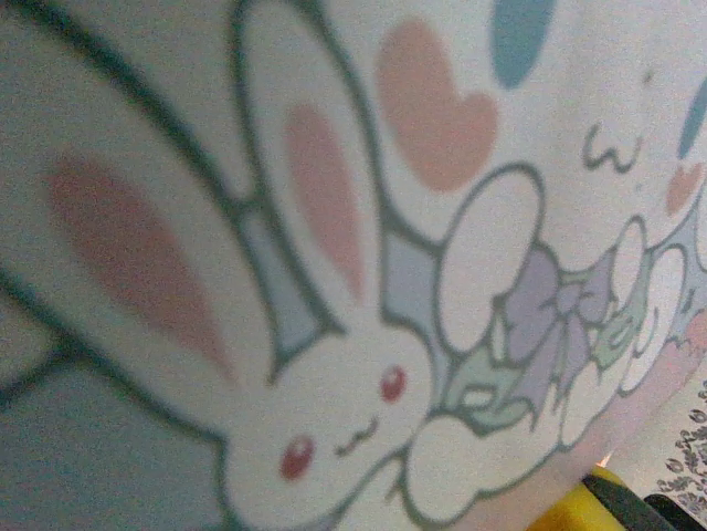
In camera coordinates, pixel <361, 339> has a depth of 88 mm.
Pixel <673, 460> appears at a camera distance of 464 mm.
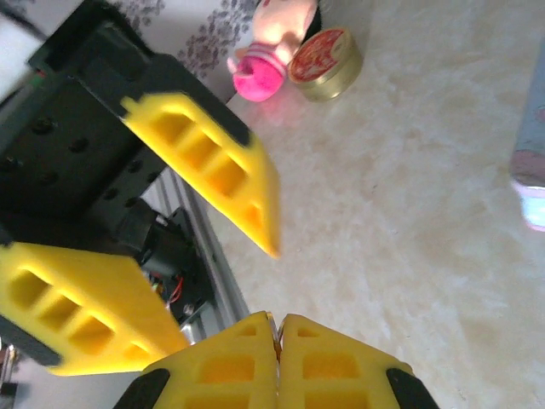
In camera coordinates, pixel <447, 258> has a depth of 277 mm.
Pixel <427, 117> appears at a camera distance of 349 mm.
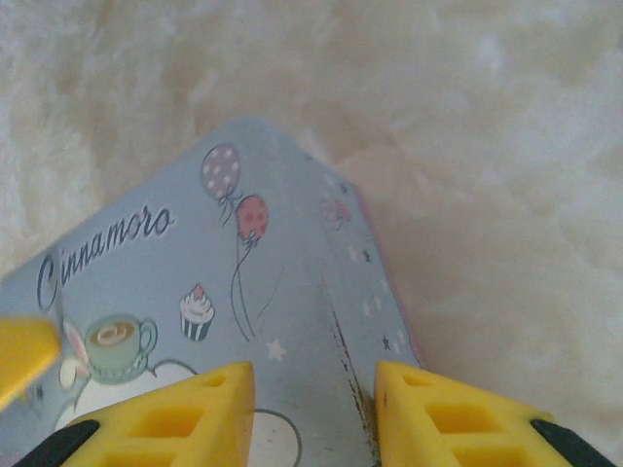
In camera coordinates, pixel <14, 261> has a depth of 315 mm.
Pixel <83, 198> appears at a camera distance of 279 mm.
